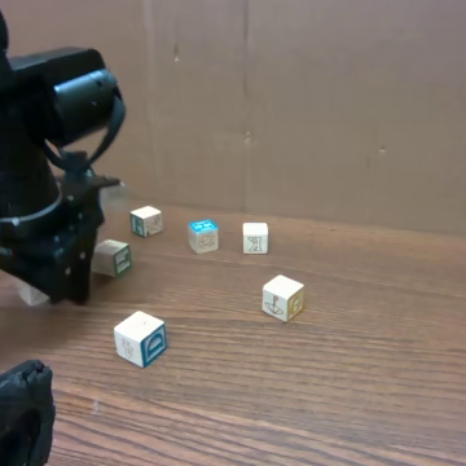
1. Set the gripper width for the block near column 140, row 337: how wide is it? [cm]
4.4 cm.
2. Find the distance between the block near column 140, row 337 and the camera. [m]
0.339 m.
